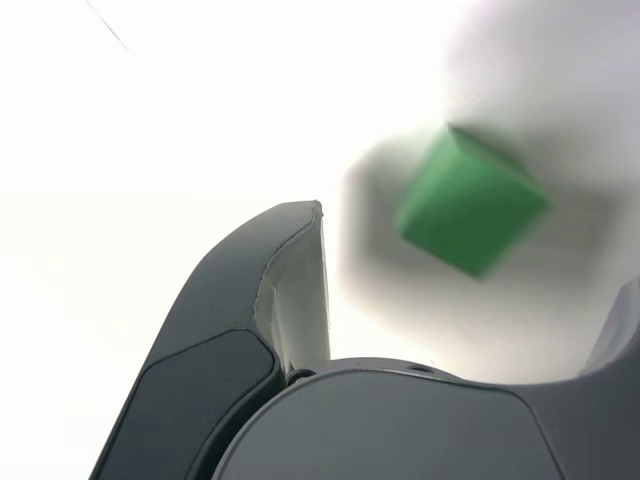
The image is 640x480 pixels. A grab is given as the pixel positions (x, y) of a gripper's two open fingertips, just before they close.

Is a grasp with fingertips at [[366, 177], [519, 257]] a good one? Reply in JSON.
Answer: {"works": true}

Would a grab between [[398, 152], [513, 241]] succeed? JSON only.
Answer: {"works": true}

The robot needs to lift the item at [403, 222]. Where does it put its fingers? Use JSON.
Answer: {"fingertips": [[428, 257], [510, 119]]}

